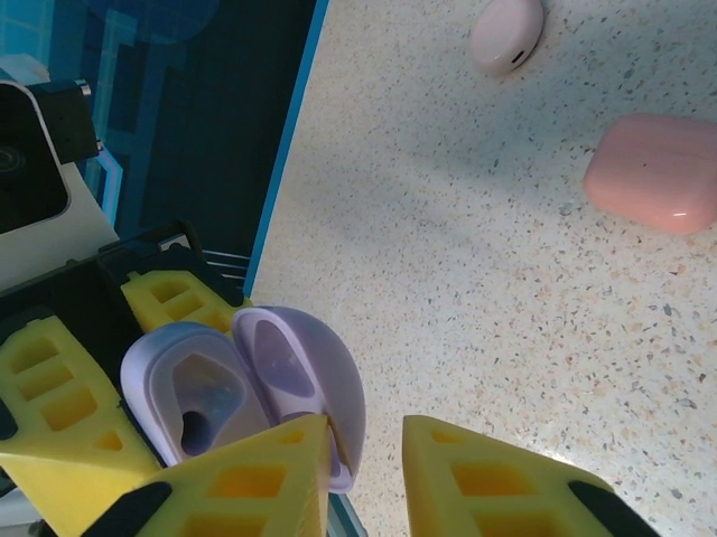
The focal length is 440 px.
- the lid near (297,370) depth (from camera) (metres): 0.095
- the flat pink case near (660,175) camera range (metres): 0.177
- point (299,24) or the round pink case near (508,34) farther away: point (299,24)
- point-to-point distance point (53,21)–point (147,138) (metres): 0.158
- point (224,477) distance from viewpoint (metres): 0.069
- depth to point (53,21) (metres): 0.516
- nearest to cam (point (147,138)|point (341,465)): point (341,465)
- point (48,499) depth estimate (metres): 0.096
